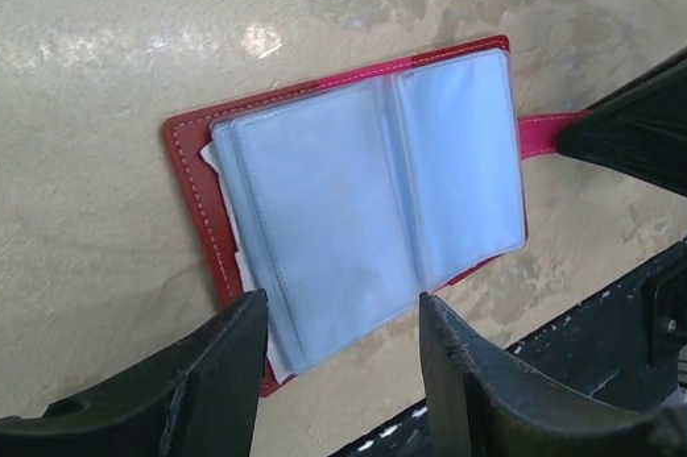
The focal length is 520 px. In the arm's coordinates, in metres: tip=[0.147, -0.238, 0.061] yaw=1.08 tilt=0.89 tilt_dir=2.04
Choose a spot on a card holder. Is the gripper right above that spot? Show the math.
Card holder: at (375, 187)
Spot straight below the gripper: (278, 274)
Error right in the image ≈ 0.040 m
Error up in the image ≈ 0.028 m
Image right, in the arm's axes = (cos(yaw), sin(yaw)) = (cos(1.08), sin(1.08)) = (0.471, 0.882)
Image up, in the arm's axes = (-sin(yaw), cos(yaw)) = (-0.882, 0.471)
Move = error right · image right + error up · image up = 0.040 · (0.471, 0.882) + 0.028 · (-0.882, 0.471) = (-0.006, 0.048) m
Target = tip + move = (0.147, -0.238) + (-0.006, 0.048) = (0.141, -0.190) m
Length of the move = √((-0.006)² + 0.048²) = 0.048 m
Lined up (within 0.02 m)? 0.048 ≥ 0.02, so no
